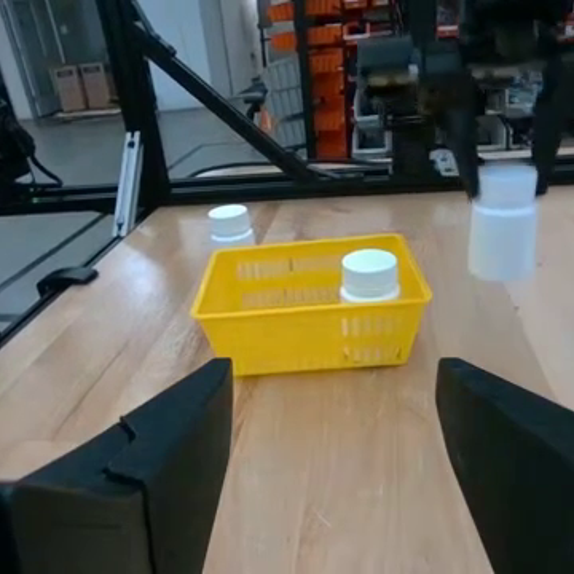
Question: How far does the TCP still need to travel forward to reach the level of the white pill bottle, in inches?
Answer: 8.6 inches more.

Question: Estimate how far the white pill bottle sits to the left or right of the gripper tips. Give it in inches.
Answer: Something like 5.0 inches right.

